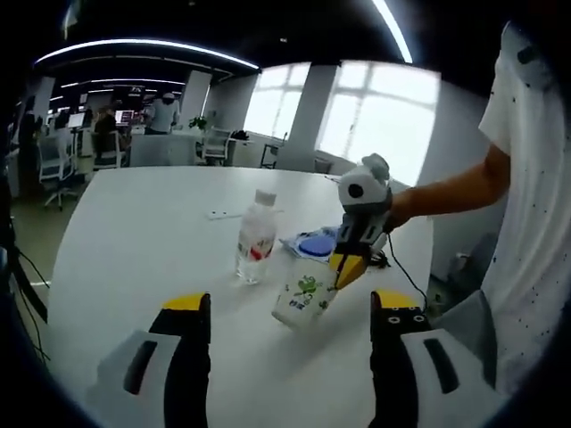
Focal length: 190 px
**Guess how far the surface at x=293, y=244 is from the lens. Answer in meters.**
~0.5 m

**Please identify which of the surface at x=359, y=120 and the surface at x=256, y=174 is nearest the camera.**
the surface at x=256, y=174

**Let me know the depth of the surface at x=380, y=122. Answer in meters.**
~2.2 m

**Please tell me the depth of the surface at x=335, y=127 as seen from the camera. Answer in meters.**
~2.8 m

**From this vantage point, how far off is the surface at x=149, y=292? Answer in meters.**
~0.2 m

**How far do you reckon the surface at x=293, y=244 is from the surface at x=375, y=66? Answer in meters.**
~3.2 m

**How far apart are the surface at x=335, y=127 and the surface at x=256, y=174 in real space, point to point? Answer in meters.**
~2.2 m

